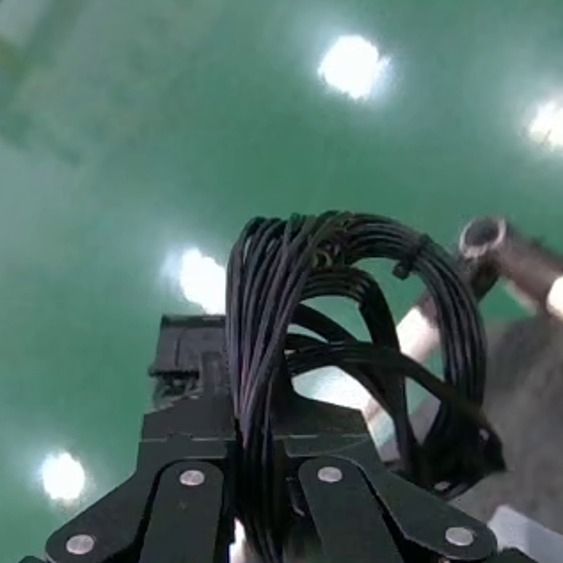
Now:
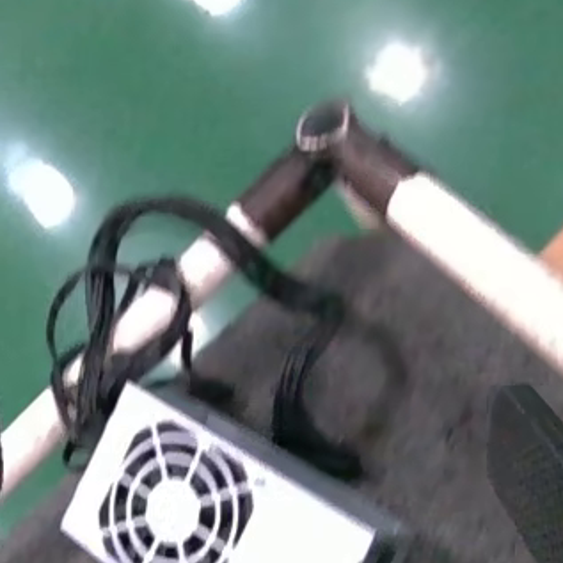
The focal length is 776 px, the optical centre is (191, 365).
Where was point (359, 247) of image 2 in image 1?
[527, 330]
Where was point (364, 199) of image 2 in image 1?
[526, 292]
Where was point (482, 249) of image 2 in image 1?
out of view
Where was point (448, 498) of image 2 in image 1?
out of view
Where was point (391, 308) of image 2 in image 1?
out of view
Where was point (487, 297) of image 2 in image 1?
out of view
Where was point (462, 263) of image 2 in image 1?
out of view
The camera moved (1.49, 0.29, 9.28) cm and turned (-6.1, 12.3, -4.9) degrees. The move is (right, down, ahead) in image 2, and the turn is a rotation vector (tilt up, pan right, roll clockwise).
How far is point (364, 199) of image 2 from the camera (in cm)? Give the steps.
Match in image 1: (526, 292)
Lens distortion: small
With the camera's turn undone = (526, 292) rotated by (6.1, -12.3, 4.9) degrees = (354, 236)
Shift in y = 236 - 199 = 37 px
Pixels from centre = 236 - 365 = -129 px
Depth = (focal length * move down - pixels from centre * move ahead) / shift = (776 * 0.29 - (-129) * 9.28) / 37 = (225.04 - (-1197.12)) / 37 = 1422.16 / 37 = 38.4 cm
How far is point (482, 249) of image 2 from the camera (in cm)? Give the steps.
Match in image 1: out of view, so can't triangulate
Depth ≈ 33.2 cm
